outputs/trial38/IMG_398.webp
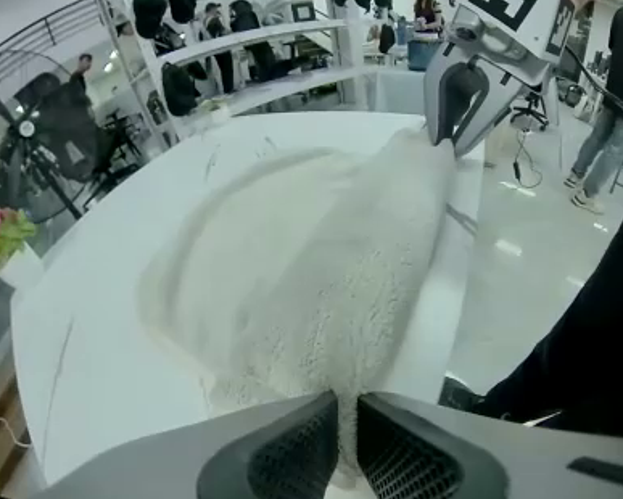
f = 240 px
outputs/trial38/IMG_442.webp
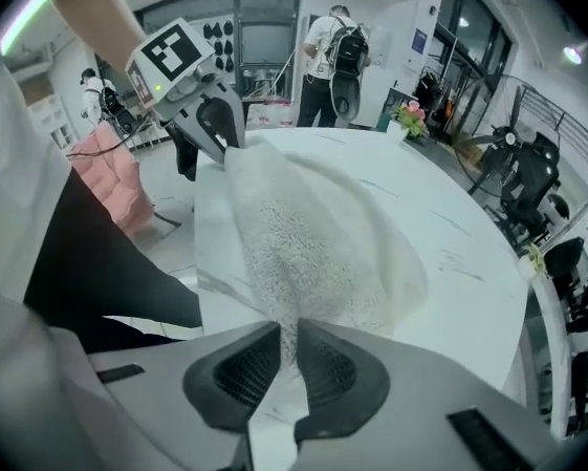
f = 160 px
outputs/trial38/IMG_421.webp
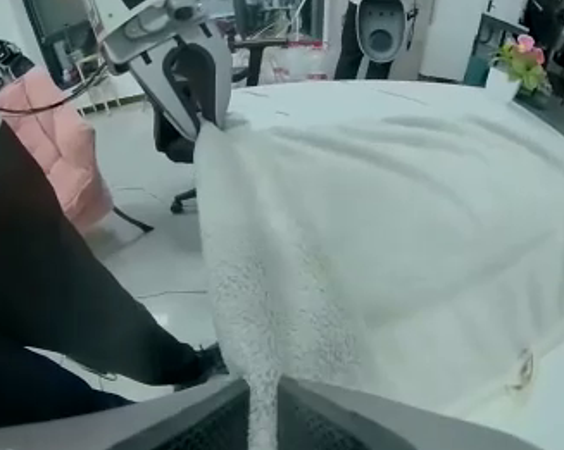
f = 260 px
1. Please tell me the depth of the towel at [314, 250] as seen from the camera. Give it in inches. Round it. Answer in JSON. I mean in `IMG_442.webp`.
{"result_in": 5}
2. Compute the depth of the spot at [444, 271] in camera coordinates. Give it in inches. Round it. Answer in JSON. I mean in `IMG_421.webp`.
{"result_in": 7}
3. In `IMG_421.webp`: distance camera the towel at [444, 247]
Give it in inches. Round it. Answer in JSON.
{"result_in": 7}
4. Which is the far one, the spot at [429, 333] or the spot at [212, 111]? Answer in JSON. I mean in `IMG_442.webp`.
{"result": "spot at [212, 111]"}
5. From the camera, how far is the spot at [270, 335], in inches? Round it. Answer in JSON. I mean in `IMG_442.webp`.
{"result_in": 4}
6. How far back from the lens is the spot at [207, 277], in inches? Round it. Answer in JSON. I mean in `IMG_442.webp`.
{"result_in": 6}
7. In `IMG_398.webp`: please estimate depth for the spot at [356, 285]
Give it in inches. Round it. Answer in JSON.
{"result_in": 5}
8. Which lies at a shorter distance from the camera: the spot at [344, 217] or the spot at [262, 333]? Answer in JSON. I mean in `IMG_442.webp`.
{"result": "spot at [262, 333]"}
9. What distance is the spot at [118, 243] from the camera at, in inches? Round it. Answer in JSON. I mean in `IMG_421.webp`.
{"result_in": 47}
